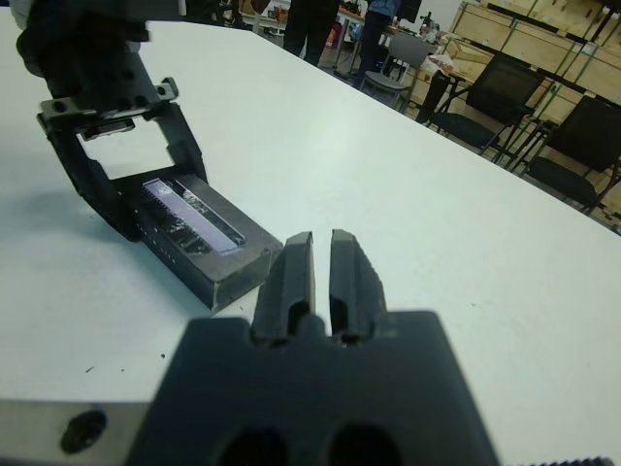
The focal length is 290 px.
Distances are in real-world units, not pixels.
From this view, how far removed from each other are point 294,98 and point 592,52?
8.780ft

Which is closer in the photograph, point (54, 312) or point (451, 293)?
point (54, 312)

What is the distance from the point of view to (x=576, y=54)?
2008mm

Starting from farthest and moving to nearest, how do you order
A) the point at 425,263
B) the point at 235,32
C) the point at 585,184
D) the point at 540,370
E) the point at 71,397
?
1. the point at 585,184
2. the point at 235,32
3. the point at 425,263
4. the point at 540,370
5. the point at 71,397

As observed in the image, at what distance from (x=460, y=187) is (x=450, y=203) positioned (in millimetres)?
64

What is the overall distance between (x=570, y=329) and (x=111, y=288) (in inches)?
14.08

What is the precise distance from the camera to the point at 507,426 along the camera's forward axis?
0.170 meters

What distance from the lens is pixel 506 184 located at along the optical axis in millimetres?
481

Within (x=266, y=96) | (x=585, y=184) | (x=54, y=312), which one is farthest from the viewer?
(x=585, y=184)

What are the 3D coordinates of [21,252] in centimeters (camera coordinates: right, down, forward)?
(-17.3, 0.2, 16.2)

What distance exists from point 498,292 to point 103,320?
0.299 metres

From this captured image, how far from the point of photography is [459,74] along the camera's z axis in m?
2.396

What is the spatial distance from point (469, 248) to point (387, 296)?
0.140m

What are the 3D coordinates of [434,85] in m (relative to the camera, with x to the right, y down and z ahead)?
(0.852, -1.221, 2.150)

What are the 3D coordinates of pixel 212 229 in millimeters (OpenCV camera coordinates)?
(-68, -12, 181)

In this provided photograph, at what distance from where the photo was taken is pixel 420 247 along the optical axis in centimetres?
28.1

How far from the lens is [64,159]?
166 mm

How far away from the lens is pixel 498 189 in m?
0.450

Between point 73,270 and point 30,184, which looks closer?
point 73,270

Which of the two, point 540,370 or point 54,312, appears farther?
point 540,370

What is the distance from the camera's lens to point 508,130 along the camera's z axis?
2.272 metres

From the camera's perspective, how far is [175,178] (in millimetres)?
208

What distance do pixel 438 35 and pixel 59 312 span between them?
12.756 ft
